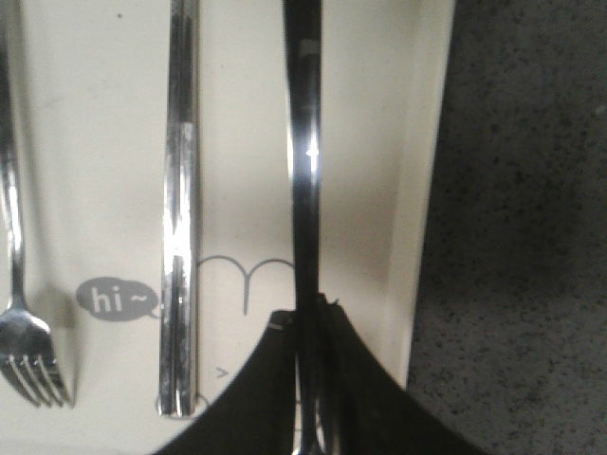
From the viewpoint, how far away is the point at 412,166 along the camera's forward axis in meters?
0.167

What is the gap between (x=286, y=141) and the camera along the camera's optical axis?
0.169 meters

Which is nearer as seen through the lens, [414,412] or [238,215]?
[414,412]

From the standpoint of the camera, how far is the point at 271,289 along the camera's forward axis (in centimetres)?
18.1

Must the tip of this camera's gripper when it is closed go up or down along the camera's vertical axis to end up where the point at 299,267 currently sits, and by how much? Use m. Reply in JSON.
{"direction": "up", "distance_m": 0.020}

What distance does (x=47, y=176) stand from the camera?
0.175 m

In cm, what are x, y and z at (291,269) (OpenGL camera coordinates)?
(-0.3, -2.0, -17.9)

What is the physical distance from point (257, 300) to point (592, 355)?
0.433ft

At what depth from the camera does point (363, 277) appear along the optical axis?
0.586 feet

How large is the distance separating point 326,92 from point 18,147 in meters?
0.115

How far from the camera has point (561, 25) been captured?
16.1 centimetres

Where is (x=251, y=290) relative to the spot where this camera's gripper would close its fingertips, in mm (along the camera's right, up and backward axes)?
(-22, 3, -65)

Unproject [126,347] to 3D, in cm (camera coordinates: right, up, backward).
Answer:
(-6.9, -5.2, -18.8)

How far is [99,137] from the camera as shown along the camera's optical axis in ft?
0.563

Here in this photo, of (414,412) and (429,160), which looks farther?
(429,160)

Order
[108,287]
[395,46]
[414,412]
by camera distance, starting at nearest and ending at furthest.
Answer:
[414,412] < [395,46] < [108,287]

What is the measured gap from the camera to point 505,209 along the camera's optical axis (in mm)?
174

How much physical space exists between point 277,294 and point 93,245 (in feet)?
0.239

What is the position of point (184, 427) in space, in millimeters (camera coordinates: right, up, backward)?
(-48, -87, -194)

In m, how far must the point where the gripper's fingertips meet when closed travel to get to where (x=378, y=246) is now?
0.068

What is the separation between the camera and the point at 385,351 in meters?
0.183

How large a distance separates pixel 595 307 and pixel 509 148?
0.070 metres

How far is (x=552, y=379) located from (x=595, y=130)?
0.097 metres

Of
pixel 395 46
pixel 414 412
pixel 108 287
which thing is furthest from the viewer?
pixel 108 287

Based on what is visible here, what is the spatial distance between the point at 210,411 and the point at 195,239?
4.36 inches

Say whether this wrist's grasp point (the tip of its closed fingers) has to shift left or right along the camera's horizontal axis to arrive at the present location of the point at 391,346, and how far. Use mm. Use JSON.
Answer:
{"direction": "right", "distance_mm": 32}

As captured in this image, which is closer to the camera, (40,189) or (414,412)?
(414,412)
